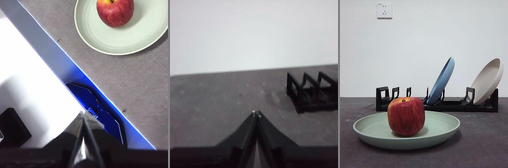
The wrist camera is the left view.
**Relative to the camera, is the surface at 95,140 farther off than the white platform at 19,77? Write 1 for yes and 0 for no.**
0

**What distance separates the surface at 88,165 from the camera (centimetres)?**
9.0

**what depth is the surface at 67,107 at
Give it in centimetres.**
35.5

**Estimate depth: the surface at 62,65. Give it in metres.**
1.231

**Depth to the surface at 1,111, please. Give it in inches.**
15.7

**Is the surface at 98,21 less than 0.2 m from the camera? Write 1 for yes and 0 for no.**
0

